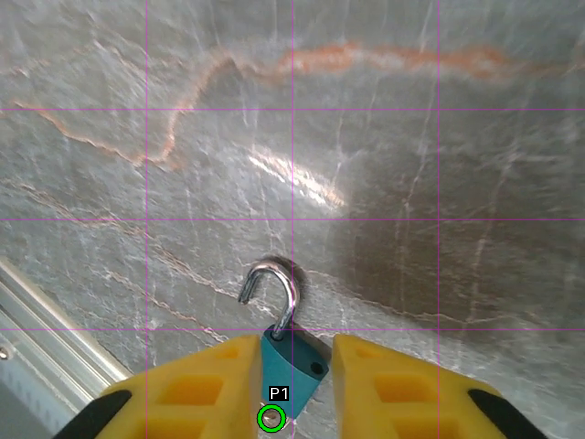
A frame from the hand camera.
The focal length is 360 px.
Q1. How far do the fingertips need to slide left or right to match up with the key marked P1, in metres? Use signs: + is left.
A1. 0.010

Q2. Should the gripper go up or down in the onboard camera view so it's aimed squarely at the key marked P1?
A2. down

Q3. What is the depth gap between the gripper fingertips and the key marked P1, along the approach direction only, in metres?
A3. 0.024

